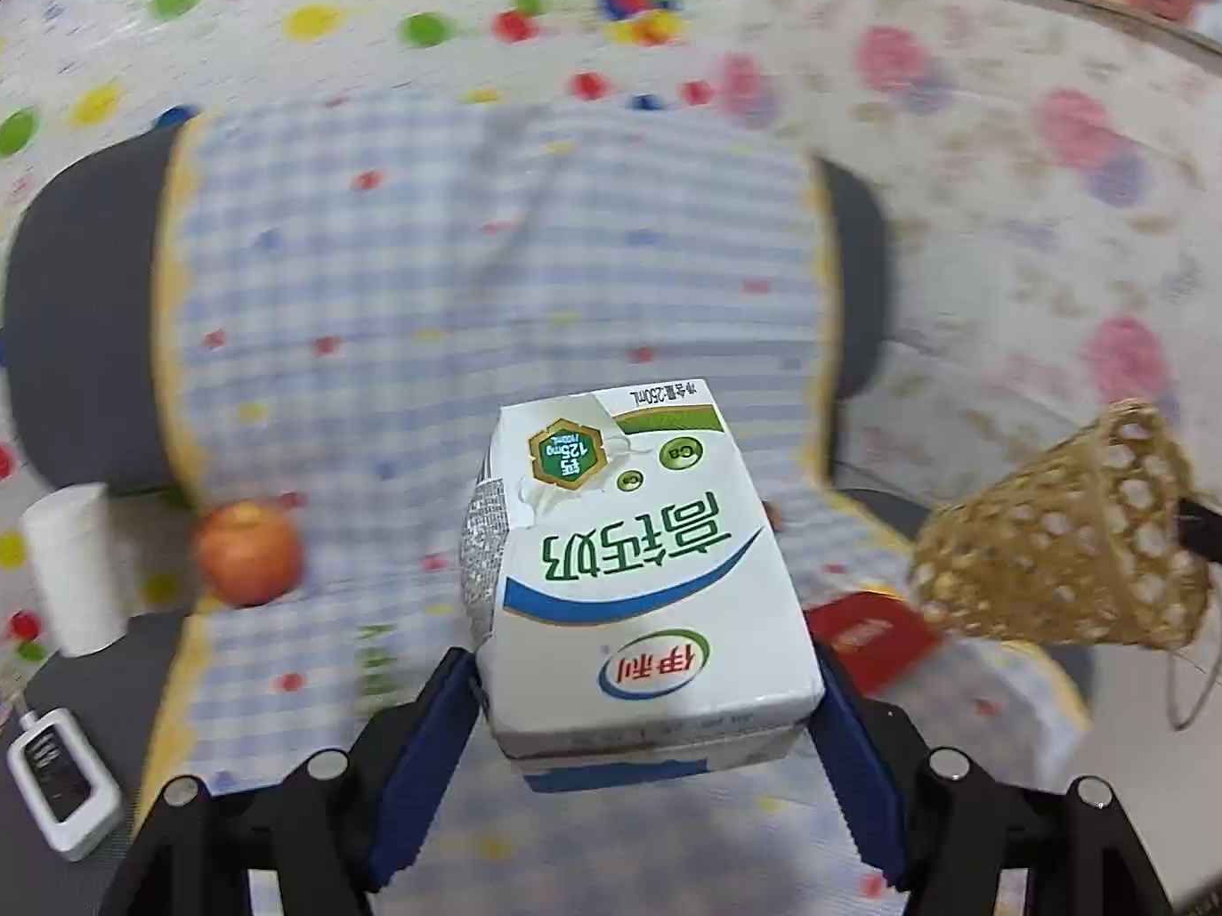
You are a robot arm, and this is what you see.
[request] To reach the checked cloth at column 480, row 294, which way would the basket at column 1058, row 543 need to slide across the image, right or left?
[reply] Left
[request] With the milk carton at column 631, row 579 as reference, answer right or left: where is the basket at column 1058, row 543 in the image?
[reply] Right
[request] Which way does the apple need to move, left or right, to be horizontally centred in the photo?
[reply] Right
